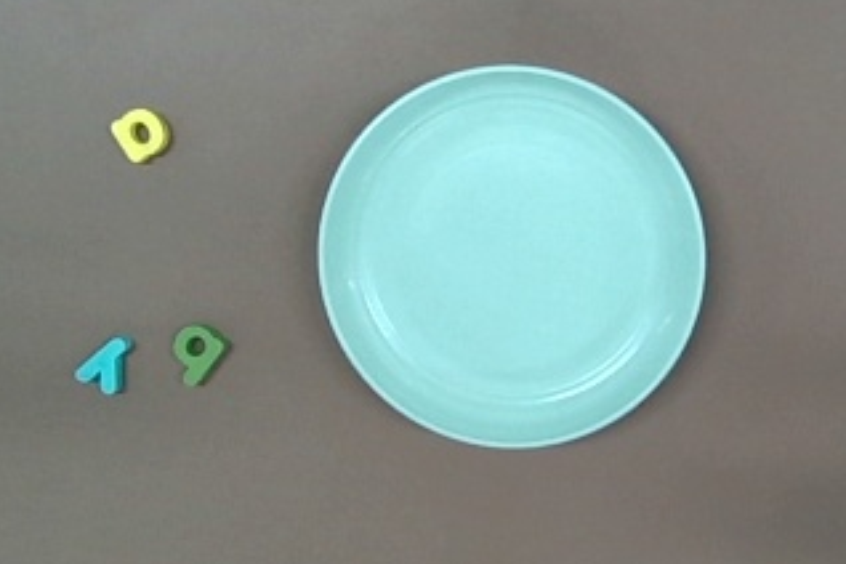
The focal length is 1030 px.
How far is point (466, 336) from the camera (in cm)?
55.9
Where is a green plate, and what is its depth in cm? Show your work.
Pixel: (514, 256)
Opposite edges: (317, 256), (706, 256)
Size in pixels = 706 - 317 = 389 px
Actual size ≈ 19.9 cm
Depth = focal length · actual size / size in pixels = 1030 · 19.9 / 389 = 52.7 cm
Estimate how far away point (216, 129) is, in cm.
54.5
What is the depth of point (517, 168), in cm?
54.0
